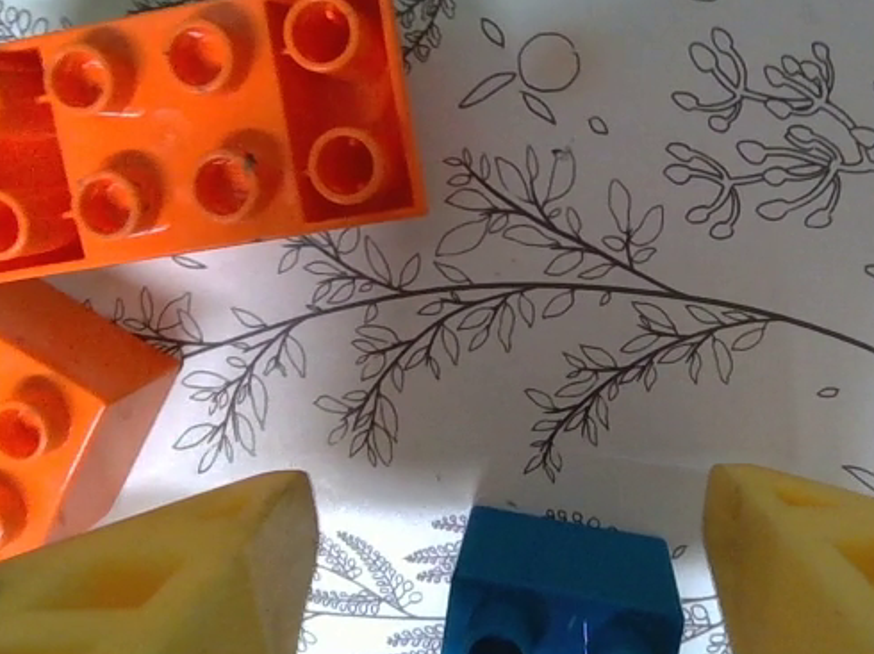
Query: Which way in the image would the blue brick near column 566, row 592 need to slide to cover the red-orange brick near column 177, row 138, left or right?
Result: left
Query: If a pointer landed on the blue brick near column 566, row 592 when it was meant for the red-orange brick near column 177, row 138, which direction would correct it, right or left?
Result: left
